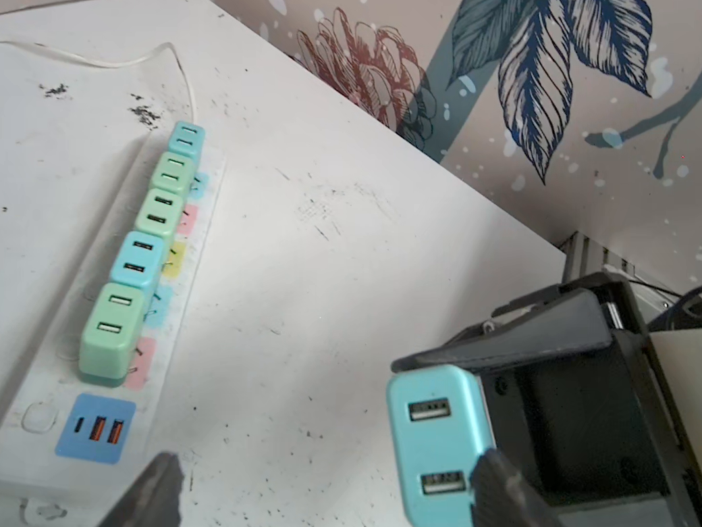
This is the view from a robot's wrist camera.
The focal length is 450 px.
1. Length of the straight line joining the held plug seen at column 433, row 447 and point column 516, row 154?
Going straight from the held plug seen at column 433, row 447 to point column 516, row 154 covers 59.7 cm.
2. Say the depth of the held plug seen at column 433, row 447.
The held plug seen at column 433, row 447 lies at roughly 14.0 cm from the camera.
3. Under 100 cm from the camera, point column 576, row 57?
Yes
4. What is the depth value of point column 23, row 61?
From the viewpoint of this photo, point column 23, row 61 is 45.3 cm away.
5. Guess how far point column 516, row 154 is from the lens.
The distance from the camera to point column 516, row 154 is 66.1 cm.
